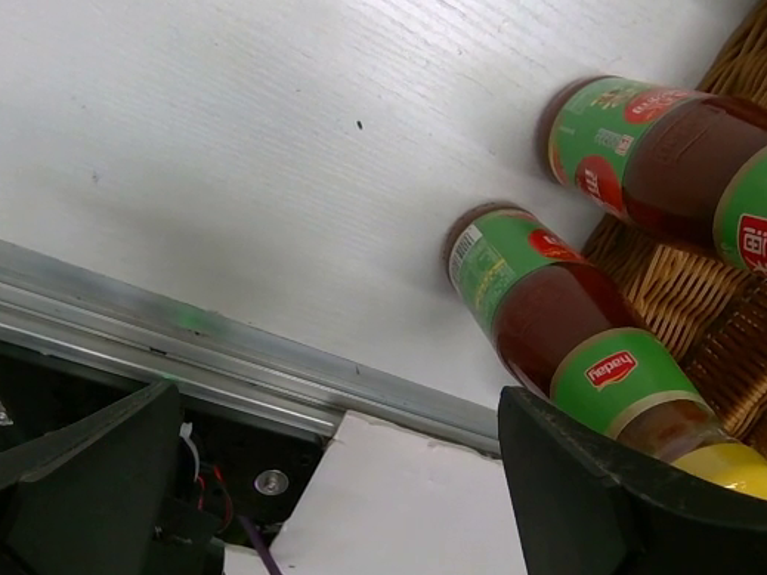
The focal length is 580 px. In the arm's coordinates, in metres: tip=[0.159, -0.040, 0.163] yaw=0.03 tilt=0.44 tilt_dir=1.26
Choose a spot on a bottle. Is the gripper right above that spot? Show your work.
Bottle: pixel (717, 176)
Where the gripper would land: (299, 226)
Gap right in the picture ≈ 0.117 m
Gap up in the picture ≈ 0.046 m
Picture right, in the arm's axes = (cos(yaw), sin(yaw)) = (cos(0.03), sin(0.03)) = (1.000, 0.030)
Picture up, in the arm's axes = (-sin(yaw), cos(yaw)) = (-0.030, 1.000)
Move = gap right × picture right + gap up × picture up = 0.117 × (1.000, 0.030) + 0.046 × (-0.030, 1.000) = (0.116, 0.050) m
Goal = tip + move = (0.159, -0.040) + (0.116, 0.050) = (0.275, 0.010) m
Length of the move = √(0.116² + 0.050²) = 0.126 m
Lined up (within 0.02 m)? 0.126 ≥ 0.02, so no
